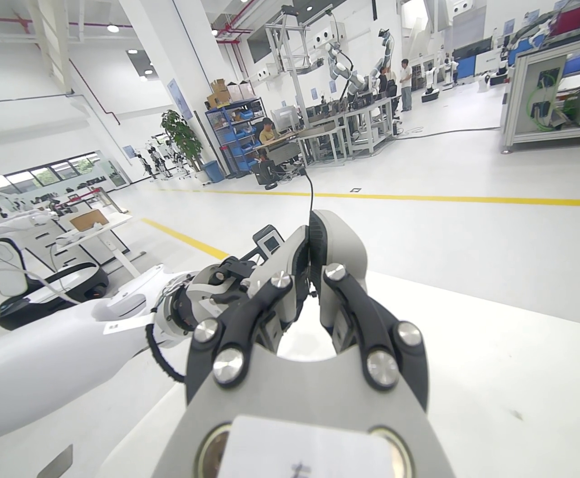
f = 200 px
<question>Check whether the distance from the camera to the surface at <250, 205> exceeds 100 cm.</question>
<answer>Yep.</answer>
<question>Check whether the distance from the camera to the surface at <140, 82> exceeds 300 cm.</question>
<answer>Yep.</answer>
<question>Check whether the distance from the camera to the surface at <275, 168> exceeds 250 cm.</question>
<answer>Yep.</answer>
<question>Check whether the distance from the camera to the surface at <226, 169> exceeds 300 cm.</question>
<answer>Yep.</answer>
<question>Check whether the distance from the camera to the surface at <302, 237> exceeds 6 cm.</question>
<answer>Yep.</answer>
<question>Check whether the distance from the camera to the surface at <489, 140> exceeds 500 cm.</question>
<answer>Nope.</answer>
